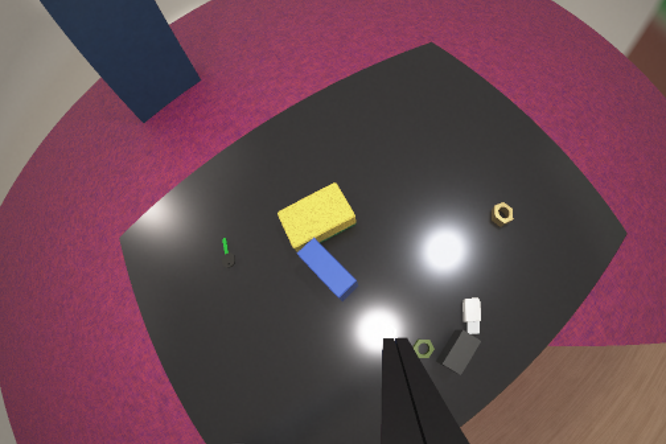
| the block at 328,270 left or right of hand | left |
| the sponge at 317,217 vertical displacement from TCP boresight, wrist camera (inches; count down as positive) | -1.3 |
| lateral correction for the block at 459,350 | right |
